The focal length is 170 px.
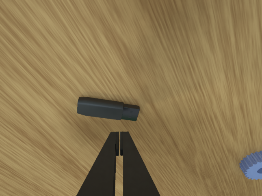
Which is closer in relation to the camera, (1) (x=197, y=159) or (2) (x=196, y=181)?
(1) (x=197, y=159)

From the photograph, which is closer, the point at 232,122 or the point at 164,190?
the point at 232,122

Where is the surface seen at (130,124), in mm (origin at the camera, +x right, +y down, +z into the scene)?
(-1, 21, 143)

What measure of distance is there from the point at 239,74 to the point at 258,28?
0.098 ft

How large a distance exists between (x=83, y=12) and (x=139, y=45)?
0.04m

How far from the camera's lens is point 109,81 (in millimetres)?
119

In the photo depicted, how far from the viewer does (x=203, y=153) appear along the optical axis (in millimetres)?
168

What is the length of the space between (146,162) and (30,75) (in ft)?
0.43

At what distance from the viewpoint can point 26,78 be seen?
0.379 feet

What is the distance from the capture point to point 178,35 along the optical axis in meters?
0.10

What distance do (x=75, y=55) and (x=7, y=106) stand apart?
0.07 meters

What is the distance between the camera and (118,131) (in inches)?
5.78

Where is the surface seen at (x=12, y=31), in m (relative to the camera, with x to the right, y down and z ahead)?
(-0.068, -0.038, 0.098)

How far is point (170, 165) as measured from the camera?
0.581 ft

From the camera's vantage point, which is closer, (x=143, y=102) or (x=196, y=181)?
(x=143, y=102)

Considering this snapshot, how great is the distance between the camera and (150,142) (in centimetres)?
15.6

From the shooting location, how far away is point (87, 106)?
4.74 inches
